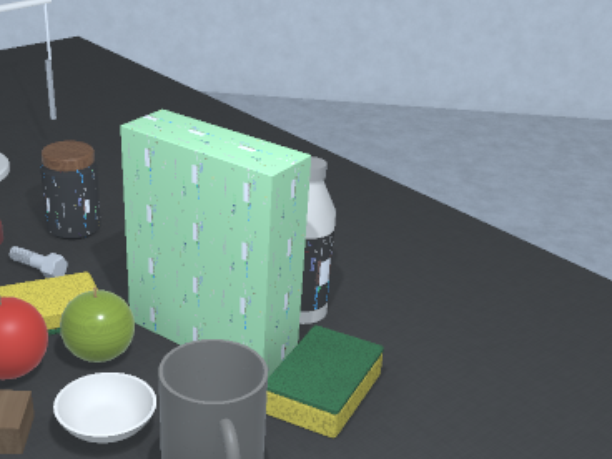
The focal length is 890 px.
Is the surface at (434, 228) or the surface at (27, 296) the nearer one? -> The surface at (27, 296).
How far away from the viewer does the box seen at (215, 233) sit? -> About 77.9 cm.
Figure out whether the mug seen at (208, 423) or the bolt seen at (44, 265) is nearer the camera. -> The mug.
